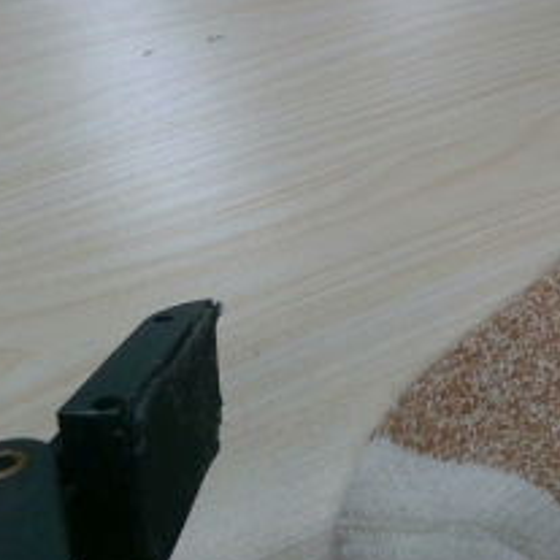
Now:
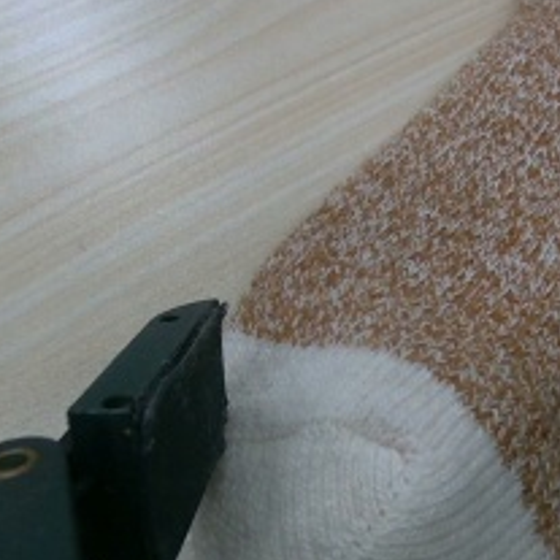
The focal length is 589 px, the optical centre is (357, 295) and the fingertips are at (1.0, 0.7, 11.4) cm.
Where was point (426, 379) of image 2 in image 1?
[549, 501]
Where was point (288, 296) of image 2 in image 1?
[430, 416]
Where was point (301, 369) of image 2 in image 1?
[442, 478]
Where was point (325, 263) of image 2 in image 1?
[461, 395]
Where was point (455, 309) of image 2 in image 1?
out of view
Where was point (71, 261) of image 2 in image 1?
[247, 363]
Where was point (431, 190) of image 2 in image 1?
[550, 346]
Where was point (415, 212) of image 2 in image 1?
[535, 362]
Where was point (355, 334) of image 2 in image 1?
[489, 456]
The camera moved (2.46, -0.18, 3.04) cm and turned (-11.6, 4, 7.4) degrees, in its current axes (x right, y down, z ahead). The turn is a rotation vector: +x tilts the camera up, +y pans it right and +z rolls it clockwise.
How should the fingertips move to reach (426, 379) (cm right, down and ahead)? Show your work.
Same point in image 1: (549, 501)
Lens distortion: small
With the camera's turn undone = (549, 501) rotated by (11.6, -4, -7.4) degrees = (513, 350)
Parallax in x = 513 - 426 = 87 px
Pixels from centre = 513 - 357 = 156 px
Depth = (focal length · move right - pixels from centre · move ahead) / parallax = (589 · 2.46 - 156 · 3.04) / 87 = (1448.94 - 474.24) / 87 = 974.7 / 87 = 11.2 cm
Right of the camera = (x - centre x) · depth / focal length = (426 - 357) · 11.2 / 589 = 1.3 cm
Down from the camera = (y - centre y) · depth / focal length = (379 - 295) · 11.2 / 589 = 1.6 cm
Offset = (right, down, depth) - fingertips = (1.3, 1.6, 11.2) - (1.0, 0.7, 11.4) = (0.3, 0.9, -0.2) cm
Is that point where the fingertips would close? yes
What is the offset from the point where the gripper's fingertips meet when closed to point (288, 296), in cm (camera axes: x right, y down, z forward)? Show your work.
Same point in image 1: (430, 416)
Lens distortion: small
With the camera's turn undone = (430, 416) rotated by (11.6, -4, -7.4) degrees = (394, 288)
Parallax in x = 394 - 288 = 106 px
Pixels from centre = 394 - 357 = 37 px
Depth = (focal length · move right - pixels from centre · move ahead) / parallax = (589 · 2.46 - 37 · 3.04) / 106 = (1448.94 - 112.48) / 106 = 1336.46 / 106 = 12.6 cm
Right of the camera = (x - centre x) · depth / focal length = (288 - 357) · 12.6 / 589 = -1.5 cm
Down from the camera = (y - centre y) · depth / focal length = (296 - 295) · 12.6 / 589 = 0.0 cm
Offset = (right, down, depth) - fingertips = (-1.5, 0.0, 12.6) - (1.0, 0.7, 11.4) = (-2.5, -0.7, 1.2) cm
Is that point where the fingertips would close? maybe
